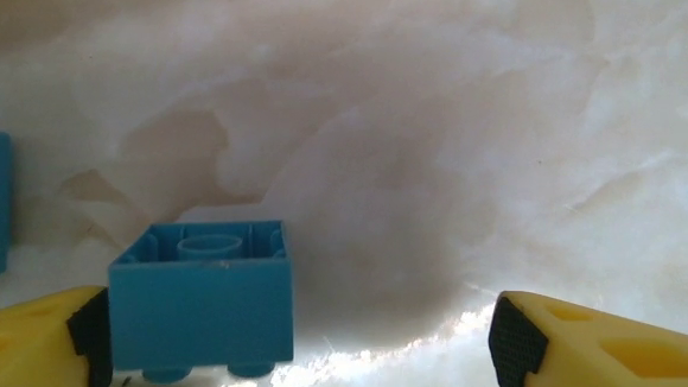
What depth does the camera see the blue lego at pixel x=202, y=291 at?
0.079 meters.

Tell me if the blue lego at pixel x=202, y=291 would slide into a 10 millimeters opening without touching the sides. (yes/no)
No.

